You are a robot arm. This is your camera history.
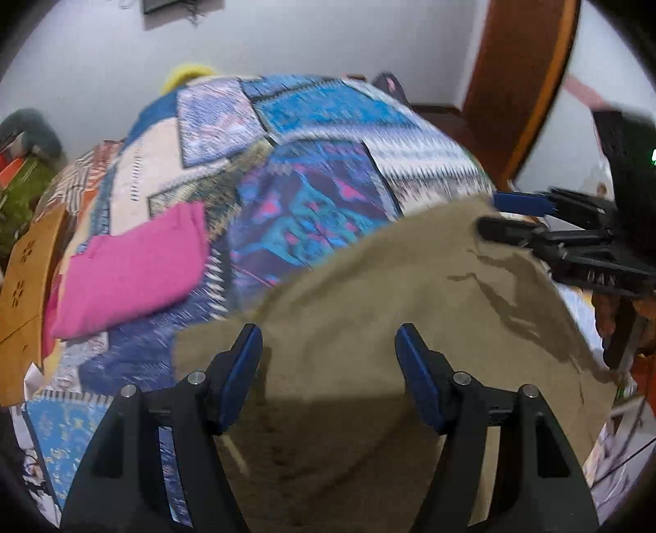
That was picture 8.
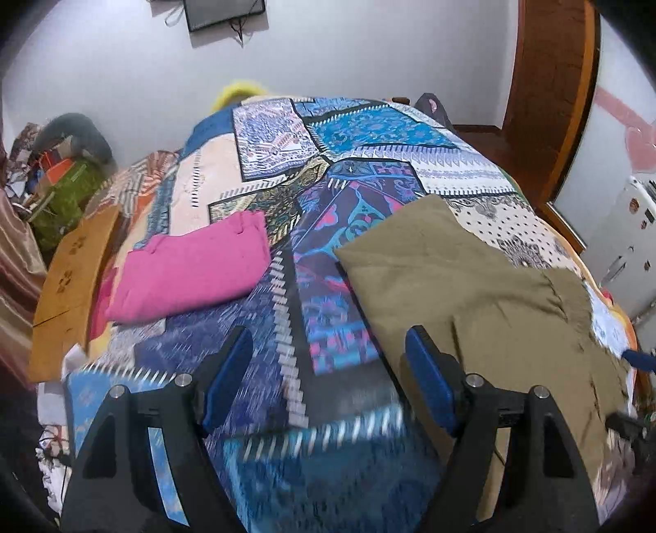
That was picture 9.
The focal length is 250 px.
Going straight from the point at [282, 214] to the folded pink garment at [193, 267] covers 6 inches.
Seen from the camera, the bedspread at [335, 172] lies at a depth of 13 inches.
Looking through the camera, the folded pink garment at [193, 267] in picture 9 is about 12 inches away.
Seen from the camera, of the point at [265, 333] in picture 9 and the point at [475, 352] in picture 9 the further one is the point at [265, 333] in picture 9.
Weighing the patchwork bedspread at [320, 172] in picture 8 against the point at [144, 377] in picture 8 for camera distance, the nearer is the point at [144, 377] in picture 8.
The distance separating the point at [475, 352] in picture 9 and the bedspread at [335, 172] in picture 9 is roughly 11 inches.
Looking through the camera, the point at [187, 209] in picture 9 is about 17 inches away.
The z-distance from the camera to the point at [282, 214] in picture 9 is 14 inches.
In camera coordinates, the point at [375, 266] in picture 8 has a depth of 8 inches.
